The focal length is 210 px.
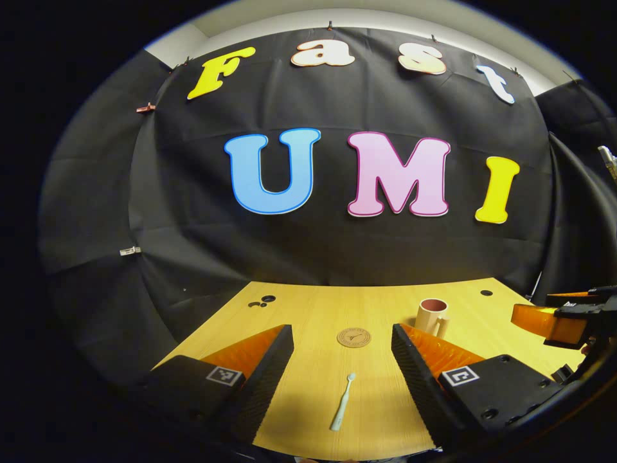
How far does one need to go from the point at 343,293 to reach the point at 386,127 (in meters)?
0.69

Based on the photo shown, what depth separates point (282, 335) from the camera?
0.412ft

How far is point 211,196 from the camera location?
72.5 cm

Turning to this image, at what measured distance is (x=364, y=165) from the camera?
2.008ft

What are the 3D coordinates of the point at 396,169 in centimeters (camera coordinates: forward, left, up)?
(59.6, -27.9, 23.3)

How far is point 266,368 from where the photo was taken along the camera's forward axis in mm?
85

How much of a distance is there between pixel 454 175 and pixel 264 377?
0.78 metres

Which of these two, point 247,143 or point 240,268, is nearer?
point 247,143

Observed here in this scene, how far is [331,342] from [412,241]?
472 millimetres

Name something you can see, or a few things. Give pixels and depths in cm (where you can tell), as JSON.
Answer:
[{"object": "beige cup", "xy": [432, 316], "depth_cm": 39.1}, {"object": "wooden desk", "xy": [318, 308], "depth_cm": 62.7}, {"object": "pale toothbrush", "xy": [343, 403]}, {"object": "round brown coaster", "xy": [353, 337], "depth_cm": 46.1}]

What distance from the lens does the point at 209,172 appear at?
0.69m

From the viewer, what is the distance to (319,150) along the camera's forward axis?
2.062 ft

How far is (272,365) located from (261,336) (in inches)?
1.24

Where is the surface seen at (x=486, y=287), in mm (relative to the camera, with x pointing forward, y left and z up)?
(604, -748, -276)

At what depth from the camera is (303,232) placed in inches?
28.33

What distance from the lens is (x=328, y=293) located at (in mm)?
737

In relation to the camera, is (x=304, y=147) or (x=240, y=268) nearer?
(x=304, y=147)
